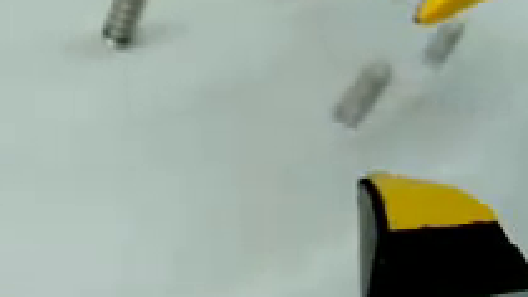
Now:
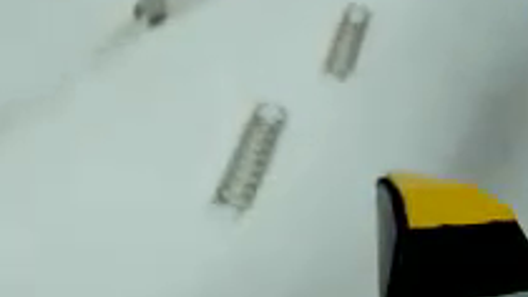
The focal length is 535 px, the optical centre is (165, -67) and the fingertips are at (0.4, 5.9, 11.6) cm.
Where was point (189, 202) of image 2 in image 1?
[313, 116]
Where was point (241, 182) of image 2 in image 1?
[351, 112]
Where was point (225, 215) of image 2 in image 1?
[339, 130]
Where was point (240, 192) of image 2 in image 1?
[350, 118]
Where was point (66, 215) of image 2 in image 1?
[222, 102]
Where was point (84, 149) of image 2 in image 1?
[241, 61]
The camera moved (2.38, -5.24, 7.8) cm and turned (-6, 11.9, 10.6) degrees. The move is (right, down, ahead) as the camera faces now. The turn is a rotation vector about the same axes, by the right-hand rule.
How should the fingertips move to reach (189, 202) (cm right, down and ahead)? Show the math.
Same point in image 1: (313, 116)
Lens distortion: too large to triangulate
Depth: about 19.1 cm
Right of the camera: about 1.0 cm
Down from the camera: about 10.5 cm
Offset = (right, down, depth) - fingertips = (1.0, 10.5, 19.1) - (0.4, 5.9, 11.6) = (0.6, 4.6, 7.5) cm
Between the fingers? no
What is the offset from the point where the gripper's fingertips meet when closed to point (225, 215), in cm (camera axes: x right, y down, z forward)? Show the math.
Same point in image 1: (339, 130)
Lens distortion: too large to triangulate
Depth: about 18.9 cm
Right of the camera: about 2.3 cm
Down from the camera: about 11.1 cm
Offset = (right, down, depth) - fingertips = (2.3, 11.1, 18.9) - (0.4, 5.9, 11.6) = (1.9, 5.2, 7.3) cm
Between the fingers? no
